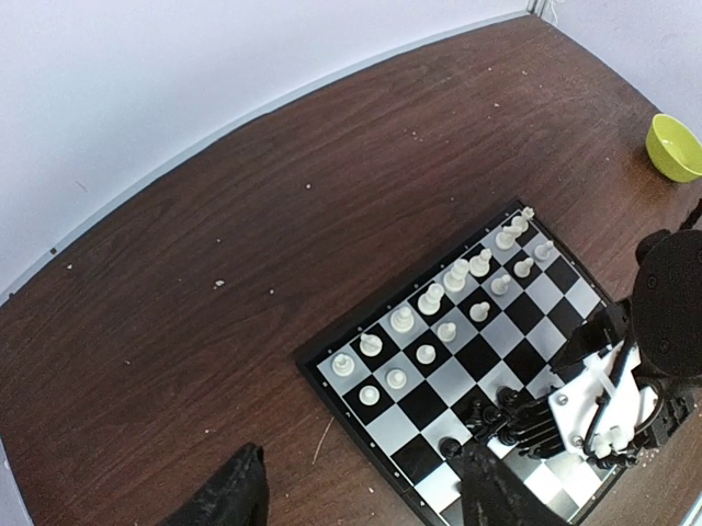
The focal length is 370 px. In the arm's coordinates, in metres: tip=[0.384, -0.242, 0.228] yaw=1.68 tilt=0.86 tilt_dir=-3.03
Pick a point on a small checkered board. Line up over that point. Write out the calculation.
Small checkered board: at (506, 351)
Where the gripper would land: (365, 444)
Gap right in the picture: about 0.123 m
Gap up in the picture: about 0.074 m
Picture right, in the arm's axes = (cos(yaw), sin(yaw)) = (cos(1.68), sin(1.68)) = (-0.109, 0.994)
Picture up, in the arm's axes = (-sin(yaw), cos(yaw)) = (-0.994, -0.109)
Move = gap right * picture right + gap up * picture up = 0.123 * (-0.109, 0.994) + 0.074 * (-0.994, -0.109) = (-0.087, 0.114) m
Goal = tip + move = (0.384, -0.242) + (-0.087, 0.114) = (0.297, -0.128) m
Length of the move = sqrt((-0.087)^2 + 0.114^2) = 0.143 m
Lined up before the move (within 0.02 m)? 0.143 >= 0.02, so no
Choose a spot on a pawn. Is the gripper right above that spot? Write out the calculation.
Pawn: at (522, 267)
Where the gripper would land: (365, 444)
Gap right in the picture: about 0.147 m
Gap up in the picture: about 0.151 m
Picture right, in the arm's axes = (cos(yaw), sin(yaw)) = (cos(1.68), sin(1.68)) = (-0.109, 0.994)
Picture up, in the arm's axes = (-sin(yaw), cos(yaw)) = (-0.994, -0.109)
Move = gap right * picture right + gap up * picture up = 0.147 * (-0.109, 0.994) + 0.151 * (-0.994, -0.109) = (-0.166, 0.130) m
Goal = tip + move = (0.384, -0.242) + (-0.166, 0.130) = (0.218, -0.112) m
Length of the move = sqrt((-0.166)^2 + 0.130^2) = 0.211 m
Lined up (within 0.02 m)? 0.211 >= 0.02, so no
